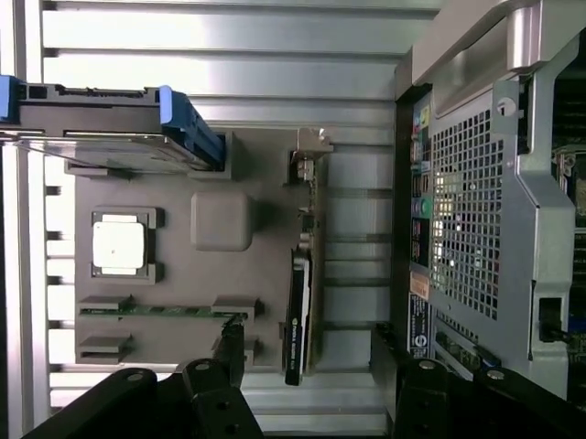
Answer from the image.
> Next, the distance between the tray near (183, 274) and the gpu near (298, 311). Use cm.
12.3
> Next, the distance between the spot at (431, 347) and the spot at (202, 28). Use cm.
33.4
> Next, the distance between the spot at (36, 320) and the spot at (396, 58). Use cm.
39.4
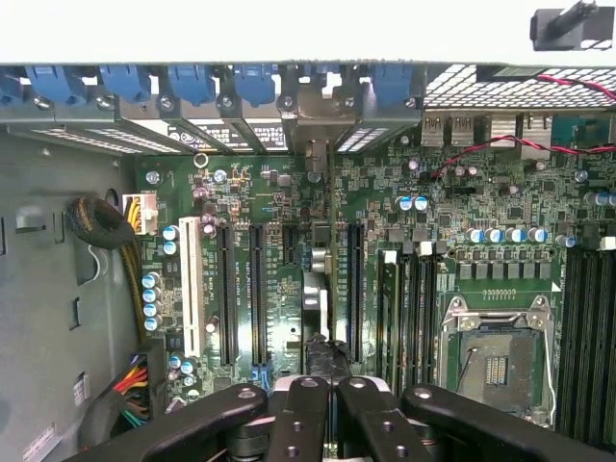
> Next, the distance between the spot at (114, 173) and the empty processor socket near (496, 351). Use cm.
26.4
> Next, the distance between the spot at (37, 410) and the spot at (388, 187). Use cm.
20.9
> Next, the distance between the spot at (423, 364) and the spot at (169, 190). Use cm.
19.8
